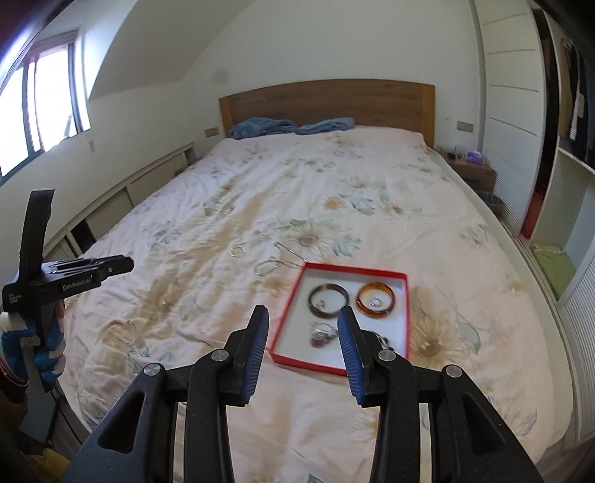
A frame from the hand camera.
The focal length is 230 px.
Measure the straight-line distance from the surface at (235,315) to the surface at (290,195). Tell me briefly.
Somewhere around 0.501 m.
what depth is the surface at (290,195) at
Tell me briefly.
Estimated at 0.792 m.
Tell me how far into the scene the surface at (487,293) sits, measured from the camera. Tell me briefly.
Its depth is about 0.355 m.
